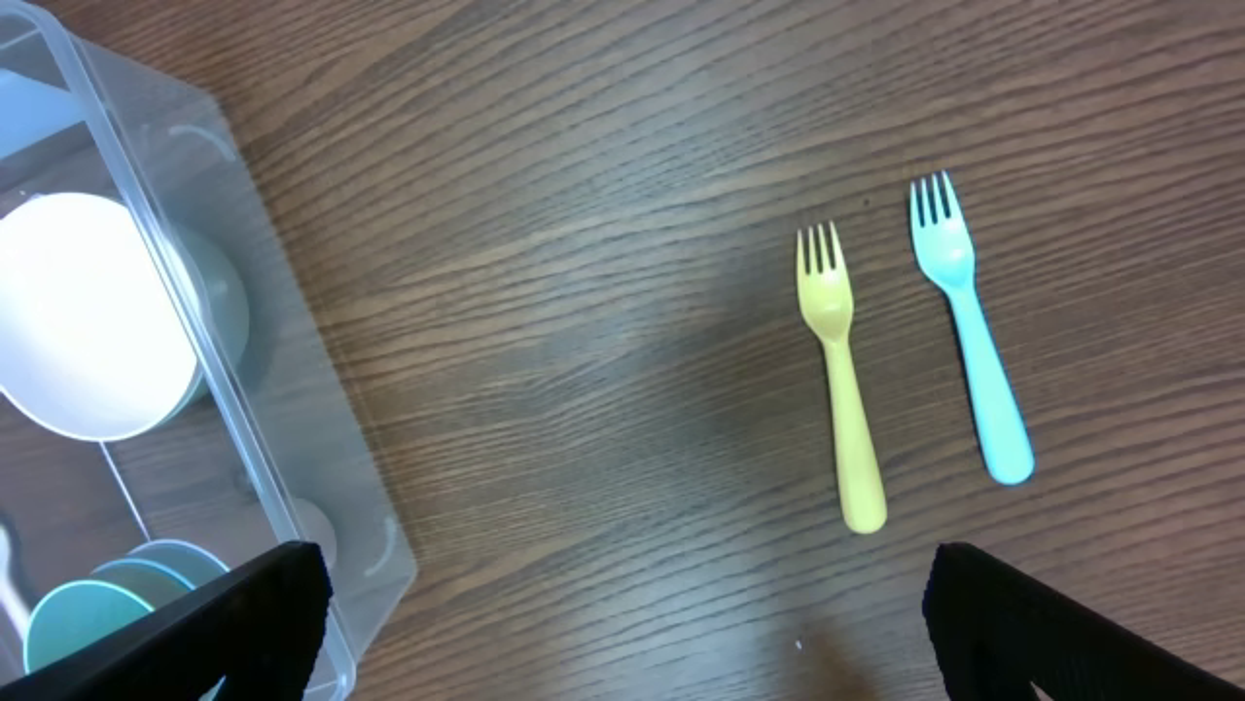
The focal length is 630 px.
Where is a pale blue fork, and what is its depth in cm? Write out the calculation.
Location: (940, 230)
Endpoints: (920, 179), (1021, 482)
Span in the image = sqrt((1021 - 920)**2 + (482 - 179)**2) = 319 px
Real span ~ 15.7 cm
Distance from the camera = focal length * real span / span in the image = 630 * 15.7 / 319 = 31.0 cm
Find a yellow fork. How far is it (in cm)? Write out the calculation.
Location: (823, 285)
Endpoints: (811, 228), (872, 532)
Span in the image = sqrt((872 - 811)**2 + (532 - 228)**2) = 310 px
Real span ~ 15.8 cm
Distance from the camera = focal length * real span / span in the image = 630 * 15.8 / 310 = 32.1 cm
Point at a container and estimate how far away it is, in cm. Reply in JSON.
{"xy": [113, 133], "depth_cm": 24.4}
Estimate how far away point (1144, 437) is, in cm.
30.7
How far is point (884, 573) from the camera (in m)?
0.33
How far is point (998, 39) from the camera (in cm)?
29.0
